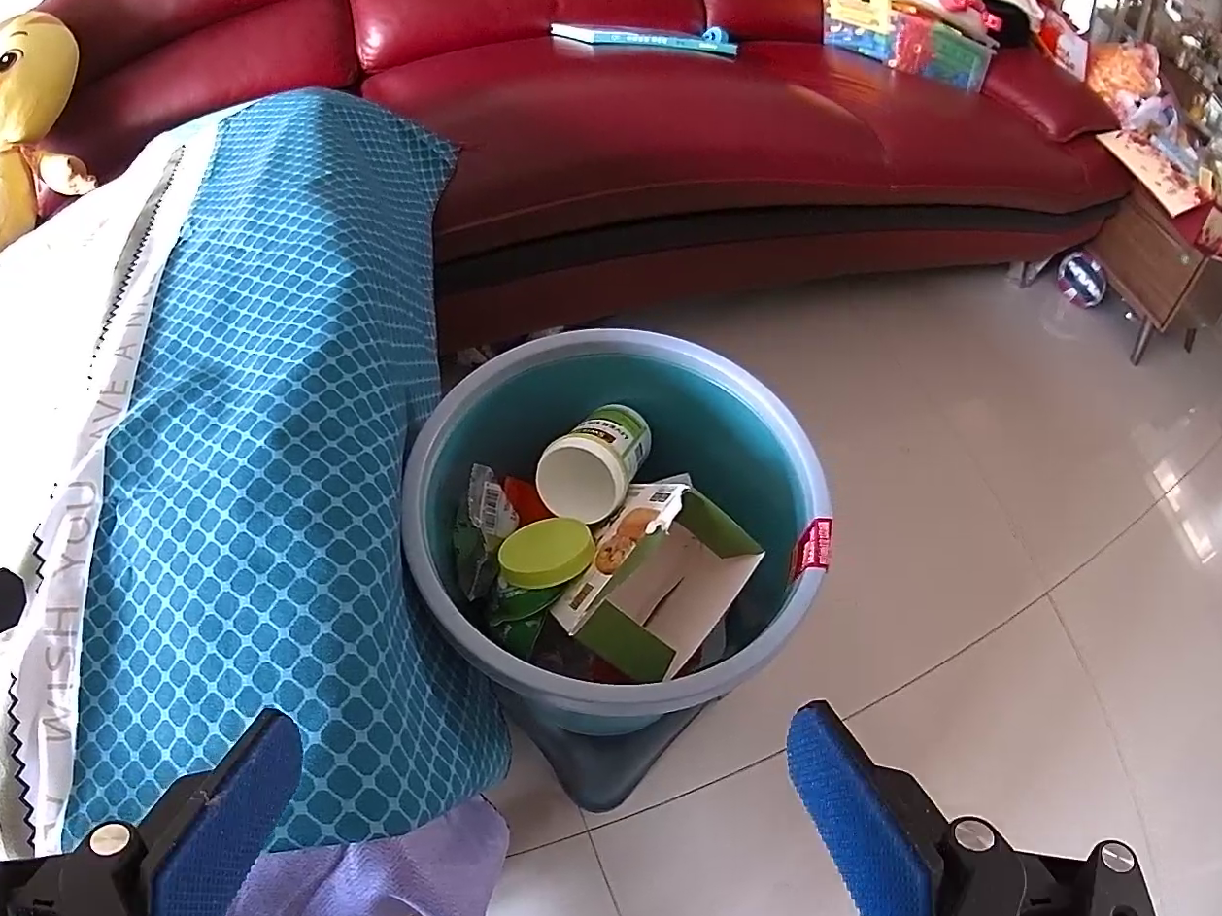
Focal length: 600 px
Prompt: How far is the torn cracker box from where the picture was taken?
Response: 313 mm.

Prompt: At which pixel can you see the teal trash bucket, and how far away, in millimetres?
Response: column 759, row 659, 262 mm

